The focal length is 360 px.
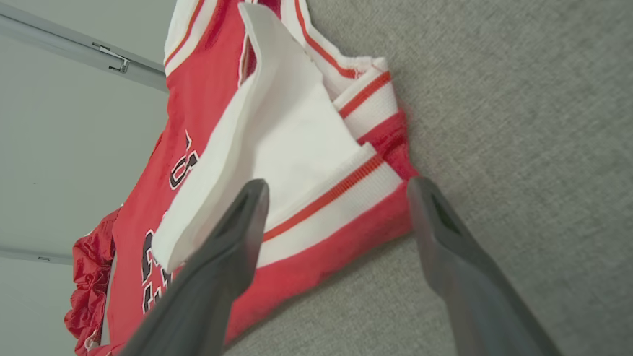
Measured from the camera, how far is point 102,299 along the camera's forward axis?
544mm

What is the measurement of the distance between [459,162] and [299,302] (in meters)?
0.10

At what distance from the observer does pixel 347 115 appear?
12.8cm

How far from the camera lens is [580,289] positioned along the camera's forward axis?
0.09m

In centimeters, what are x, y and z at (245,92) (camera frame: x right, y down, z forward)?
(-3.1, -3.7, 15.4)

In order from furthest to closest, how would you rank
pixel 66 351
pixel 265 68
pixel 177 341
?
1. pixel 66 351
2. pixel 265 68
3. pixel 177 341

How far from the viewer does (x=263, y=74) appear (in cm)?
15.0

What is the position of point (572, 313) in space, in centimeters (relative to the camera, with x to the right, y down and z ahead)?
(6.8, 3.6, 9.3)

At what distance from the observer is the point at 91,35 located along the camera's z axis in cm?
72.3

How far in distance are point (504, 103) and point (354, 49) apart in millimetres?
72

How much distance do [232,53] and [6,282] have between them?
4.668 feet

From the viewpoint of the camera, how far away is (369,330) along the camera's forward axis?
13.8cm

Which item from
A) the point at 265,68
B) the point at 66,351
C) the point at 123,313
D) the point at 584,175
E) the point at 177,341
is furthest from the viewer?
the point at 66,351

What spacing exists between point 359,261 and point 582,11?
0.11 m

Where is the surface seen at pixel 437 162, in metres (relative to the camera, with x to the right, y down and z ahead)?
(0.040, -0.005, 0.118)

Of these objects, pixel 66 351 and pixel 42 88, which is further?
pixel 66 351

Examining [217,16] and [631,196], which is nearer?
[631,196]

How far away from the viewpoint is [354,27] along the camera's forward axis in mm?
154

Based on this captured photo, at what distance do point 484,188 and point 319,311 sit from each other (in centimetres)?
9.0

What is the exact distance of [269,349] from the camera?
184 millimetres

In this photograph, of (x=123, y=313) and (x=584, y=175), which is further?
(x=123, y=313)

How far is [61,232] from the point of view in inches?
46.23

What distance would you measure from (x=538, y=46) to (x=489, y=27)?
0.02 metres
